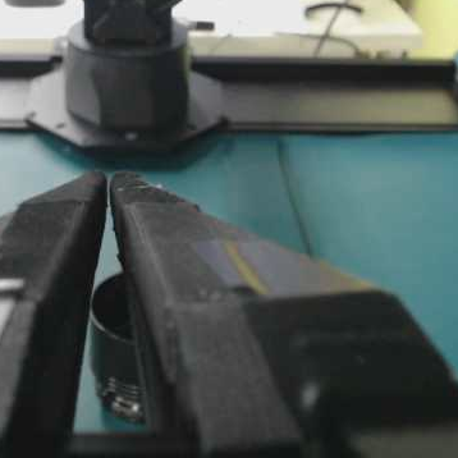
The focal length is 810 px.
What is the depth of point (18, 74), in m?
0.975
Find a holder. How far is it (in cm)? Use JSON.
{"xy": [113, 335], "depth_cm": 43.9}
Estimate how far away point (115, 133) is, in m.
0.784
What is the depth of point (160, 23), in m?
0.719
